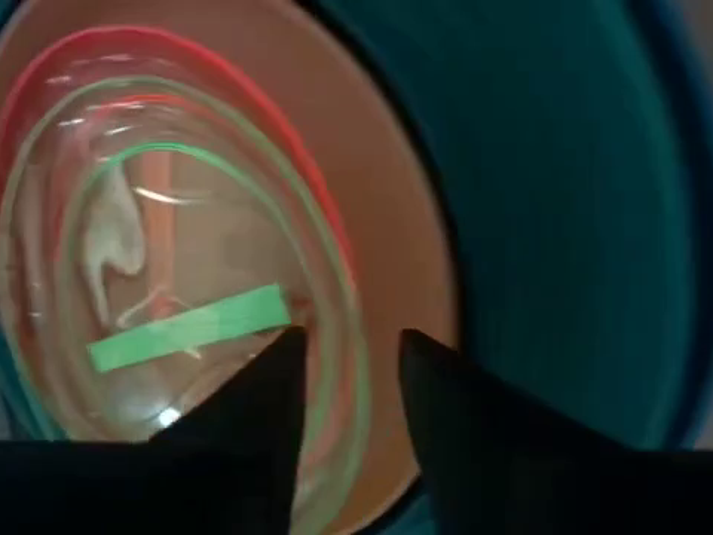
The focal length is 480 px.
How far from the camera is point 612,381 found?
122mm

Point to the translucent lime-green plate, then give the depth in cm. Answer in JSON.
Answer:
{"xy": [181, 321], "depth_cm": 15.9}

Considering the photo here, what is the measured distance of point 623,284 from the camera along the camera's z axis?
0.384 ft

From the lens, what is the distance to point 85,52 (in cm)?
14.7

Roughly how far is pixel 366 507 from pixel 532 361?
7.0 centimetres

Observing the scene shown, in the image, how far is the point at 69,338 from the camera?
0.18 meters

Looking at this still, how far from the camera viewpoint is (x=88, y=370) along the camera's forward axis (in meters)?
0.17

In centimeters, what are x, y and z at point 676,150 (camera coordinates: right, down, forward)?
(6.8, -2.5, 10.7)

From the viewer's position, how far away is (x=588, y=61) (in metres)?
0.11

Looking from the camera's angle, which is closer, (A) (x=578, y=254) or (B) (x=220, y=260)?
(A) (x=578, y=254)

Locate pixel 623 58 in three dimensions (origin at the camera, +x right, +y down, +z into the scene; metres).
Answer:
(0.055, -0.044, 0.105)

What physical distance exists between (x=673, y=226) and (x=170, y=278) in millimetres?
140

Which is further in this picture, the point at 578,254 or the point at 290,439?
the point at 578,254

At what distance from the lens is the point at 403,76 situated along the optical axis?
0.398 ft

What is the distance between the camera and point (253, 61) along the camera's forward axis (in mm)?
132

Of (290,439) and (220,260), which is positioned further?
(220,260)
